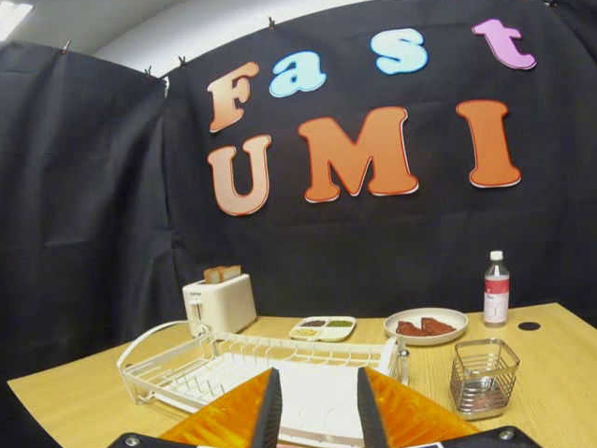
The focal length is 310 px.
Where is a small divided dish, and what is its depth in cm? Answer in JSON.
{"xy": [323, 327], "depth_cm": 71.4}
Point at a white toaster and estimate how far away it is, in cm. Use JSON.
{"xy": [219, 301], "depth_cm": 69.6}
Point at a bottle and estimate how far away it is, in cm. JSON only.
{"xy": [496, 288], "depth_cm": 56.2}
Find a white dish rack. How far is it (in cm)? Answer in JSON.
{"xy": [194, 369], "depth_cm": 50.6}
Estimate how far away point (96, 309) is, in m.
0.855
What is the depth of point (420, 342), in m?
0.551
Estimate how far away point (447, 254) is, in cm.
78.3
